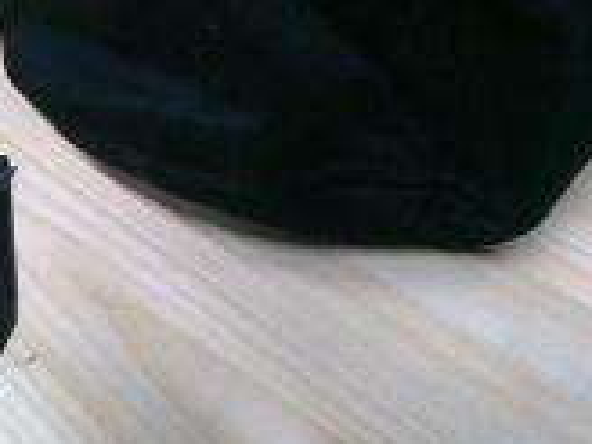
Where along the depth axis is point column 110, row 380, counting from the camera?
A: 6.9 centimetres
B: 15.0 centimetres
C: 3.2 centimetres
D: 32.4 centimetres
B
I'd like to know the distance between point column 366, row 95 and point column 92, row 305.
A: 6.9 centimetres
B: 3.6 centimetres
A
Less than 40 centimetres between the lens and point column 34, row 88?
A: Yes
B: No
A
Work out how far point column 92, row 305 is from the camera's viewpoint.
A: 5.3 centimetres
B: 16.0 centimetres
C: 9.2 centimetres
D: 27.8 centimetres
B
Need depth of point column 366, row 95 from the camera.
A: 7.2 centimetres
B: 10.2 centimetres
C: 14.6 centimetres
C
